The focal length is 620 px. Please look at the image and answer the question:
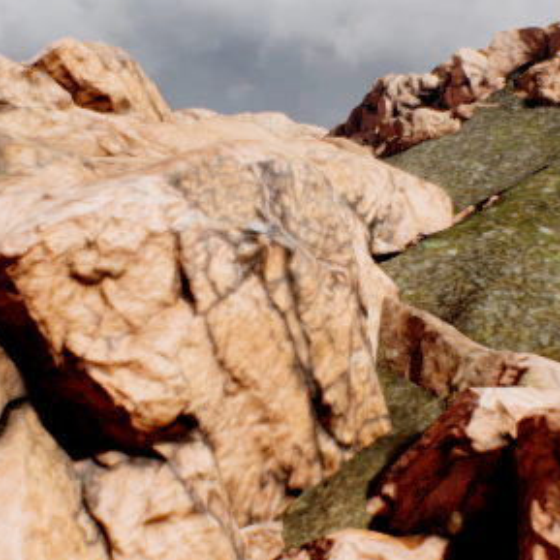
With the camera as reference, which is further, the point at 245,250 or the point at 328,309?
the point at 328,309

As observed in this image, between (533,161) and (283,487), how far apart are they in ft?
184

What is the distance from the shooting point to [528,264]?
42.1 metres

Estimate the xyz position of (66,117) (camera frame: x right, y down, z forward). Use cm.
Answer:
(-1313, -1012, 3724)

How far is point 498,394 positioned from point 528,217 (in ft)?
85.1

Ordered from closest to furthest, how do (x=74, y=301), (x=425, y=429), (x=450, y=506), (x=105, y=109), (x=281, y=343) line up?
1. (x=74, y=301)
2. (x=450, y=506)
3. (x=281, y=343)
4. (x=425, y=429)
5. (x=105, y=109)

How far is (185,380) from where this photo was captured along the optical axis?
75.0 feet

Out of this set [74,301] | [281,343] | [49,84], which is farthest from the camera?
[49,84]

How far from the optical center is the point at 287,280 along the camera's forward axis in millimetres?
26681

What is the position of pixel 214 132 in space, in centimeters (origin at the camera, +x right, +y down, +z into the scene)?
(-498, -1122, 4582)

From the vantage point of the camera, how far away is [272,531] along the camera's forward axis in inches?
1029

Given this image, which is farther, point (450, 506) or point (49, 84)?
point (49, 84)

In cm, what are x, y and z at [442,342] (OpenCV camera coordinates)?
(900, 329, 3495)

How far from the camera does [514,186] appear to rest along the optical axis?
187 feet

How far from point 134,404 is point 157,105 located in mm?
37471

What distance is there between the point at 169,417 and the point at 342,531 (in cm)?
843

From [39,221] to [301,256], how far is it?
1088 centimetres

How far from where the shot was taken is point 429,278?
1745 inches

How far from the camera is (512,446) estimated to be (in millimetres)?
24187

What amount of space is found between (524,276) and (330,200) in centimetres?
1678

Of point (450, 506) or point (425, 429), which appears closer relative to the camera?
point (450, 506)

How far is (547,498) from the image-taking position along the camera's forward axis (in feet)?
68.4

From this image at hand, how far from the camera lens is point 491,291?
3998 centimetres
